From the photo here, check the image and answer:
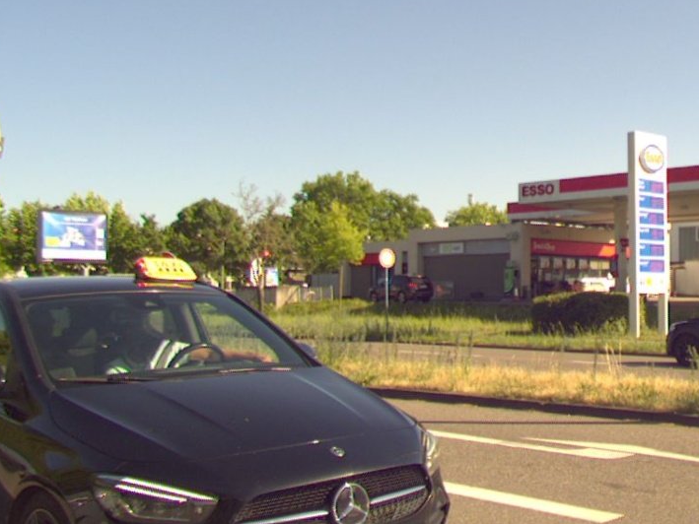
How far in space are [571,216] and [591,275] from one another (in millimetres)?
9521

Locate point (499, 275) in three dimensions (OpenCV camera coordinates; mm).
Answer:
(8597, 727, 55548)

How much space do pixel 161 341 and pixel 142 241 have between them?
6705 centimetres

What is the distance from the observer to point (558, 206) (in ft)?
152

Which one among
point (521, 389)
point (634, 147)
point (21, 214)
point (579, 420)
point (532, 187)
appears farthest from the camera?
point (21, 214)

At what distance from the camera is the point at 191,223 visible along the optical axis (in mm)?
75042

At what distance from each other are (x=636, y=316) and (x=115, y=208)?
53.5 meters

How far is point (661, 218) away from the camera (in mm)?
30915

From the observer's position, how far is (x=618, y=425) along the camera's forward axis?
9587mm

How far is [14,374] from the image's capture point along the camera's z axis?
4695 millimetres

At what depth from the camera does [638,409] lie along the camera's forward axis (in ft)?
32.7

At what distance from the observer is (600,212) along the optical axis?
159ft

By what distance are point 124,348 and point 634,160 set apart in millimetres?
26117

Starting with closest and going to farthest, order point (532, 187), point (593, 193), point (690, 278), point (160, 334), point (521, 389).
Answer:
point (160, 334) → point (521, 389) → point (593, 193) → point (532, 187) → point (690, 278)

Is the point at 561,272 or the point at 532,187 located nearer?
the point at 532,187

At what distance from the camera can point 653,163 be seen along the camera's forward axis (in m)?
30.5

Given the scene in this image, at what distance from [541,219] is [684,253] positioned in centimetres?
2102

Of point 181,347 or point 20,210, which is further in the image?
point 20,210

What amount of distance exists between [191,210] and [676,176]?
45281 millimetres

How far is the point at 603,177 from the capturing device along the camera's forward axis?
135 feet

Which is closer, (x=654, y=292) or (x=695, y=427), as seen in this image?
(x=695, y=427)

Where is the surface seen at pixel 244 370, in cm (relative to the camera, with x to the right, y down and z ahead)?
(-50, 53, 510)

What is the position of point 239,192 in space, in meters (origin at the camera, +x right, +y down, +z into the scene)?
(-4.94, -3.17, 47.80)
